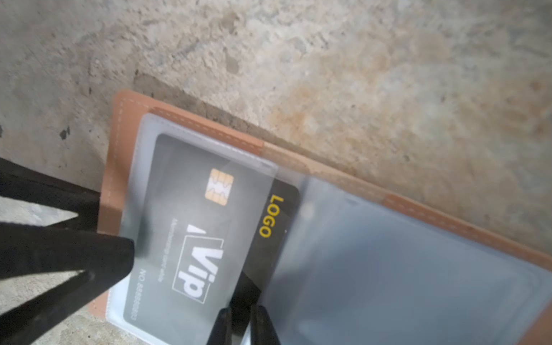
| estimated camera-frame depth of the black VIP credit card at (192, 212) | 9.1 cm |
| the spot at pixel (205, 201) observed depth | 9.0 cm |
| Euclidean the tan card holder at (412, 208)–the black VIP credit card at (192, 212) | 7.6 cm |
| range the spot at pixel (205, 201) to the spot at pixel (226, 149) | 2.0 cm |
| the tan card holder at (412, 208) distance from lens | 8.5 cm |
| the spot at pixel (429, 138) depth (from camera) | 8.3 cm |
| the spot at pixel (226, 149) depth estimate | 8.8 cm |
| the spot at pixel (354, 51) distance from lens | 8.3 cm |
